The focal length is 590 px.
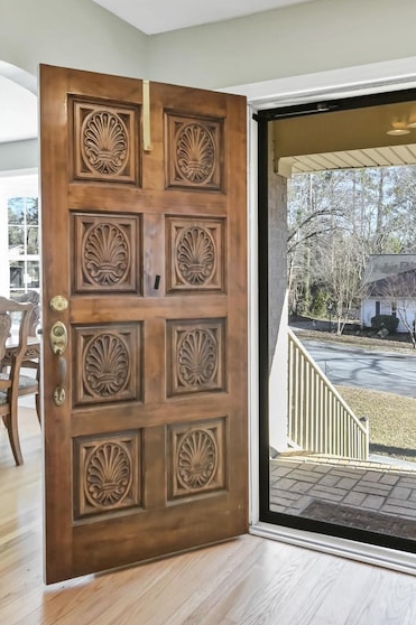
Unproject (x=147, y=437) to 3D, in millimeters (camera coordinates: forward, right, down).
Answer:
(2667, -271, 564)

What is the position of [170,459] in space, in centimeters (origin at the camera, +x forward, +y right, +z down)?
(273, -17, 68)

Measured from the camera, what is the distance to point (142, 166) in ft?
8.52

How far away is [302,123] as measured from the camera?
3035mm

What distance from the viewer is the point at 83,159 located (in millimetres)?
2472

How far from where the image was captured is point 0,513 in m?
3.24

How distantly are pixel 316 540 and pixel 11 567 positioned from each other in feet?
4.59

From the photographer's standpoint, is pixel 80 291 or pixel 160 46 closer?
pixel 80 291

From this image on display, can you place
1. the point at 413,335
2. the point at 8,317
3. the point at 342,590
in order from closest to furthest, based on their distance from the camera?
the point at 342,590 < the point at 413,335 < the point at 8,317

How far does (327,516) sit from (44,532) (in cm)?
144

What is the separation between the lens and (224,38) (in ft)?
9.71

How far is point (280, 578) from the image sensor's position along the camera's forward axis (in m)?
2.50

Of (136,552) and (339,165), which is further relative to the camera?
(339,165)

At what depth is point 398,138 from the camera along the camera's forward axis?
285 centimetres

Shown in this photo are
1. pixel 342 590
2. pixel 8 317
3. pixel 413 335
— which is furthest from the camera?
pixel 8 317

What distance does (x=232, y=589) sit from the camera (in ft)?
7.90

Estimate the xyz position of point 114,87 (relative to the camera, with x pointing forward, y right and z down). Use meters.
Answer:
(2.52, -0.39, -0.96)

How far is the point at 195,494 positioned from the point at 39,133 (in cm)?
174

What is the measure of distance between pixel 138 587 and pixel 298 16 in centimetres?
264

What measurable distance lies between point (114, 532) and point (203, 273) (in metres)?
1.22

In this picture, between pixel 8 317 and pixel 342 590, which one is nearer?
pixel 342 590

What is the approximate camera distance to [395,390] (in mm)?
3219

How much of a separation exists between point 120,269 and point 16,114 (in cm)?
305
